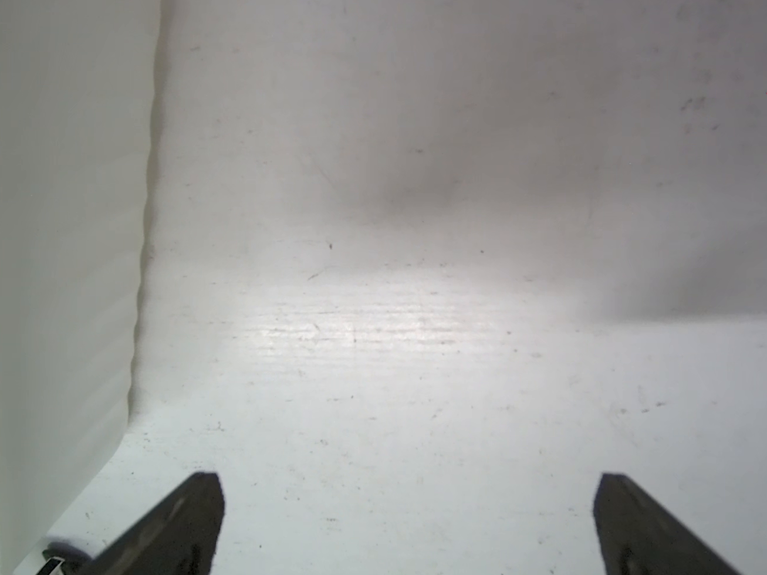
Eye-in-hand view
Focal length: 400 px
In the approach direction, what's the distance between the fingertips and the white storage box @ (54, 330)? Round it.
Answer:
3cm
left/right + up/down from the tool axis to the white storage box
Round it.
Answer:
10cm left; 3cm up
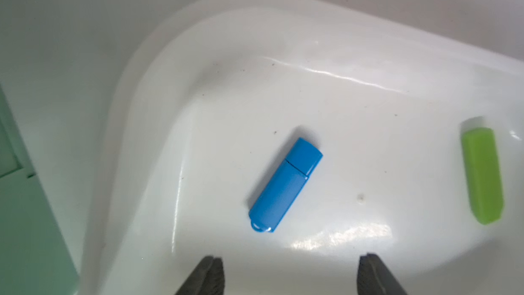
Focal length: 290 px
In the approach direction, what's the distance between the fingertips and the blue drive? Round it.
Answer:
6cm
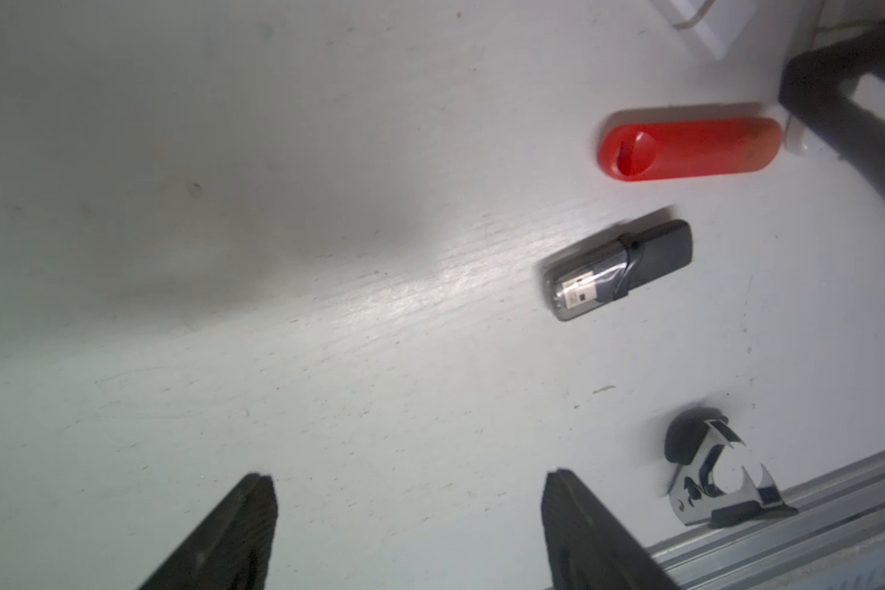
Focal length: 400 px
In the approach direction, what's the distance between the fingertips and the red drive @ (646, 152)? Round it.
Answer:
7cm
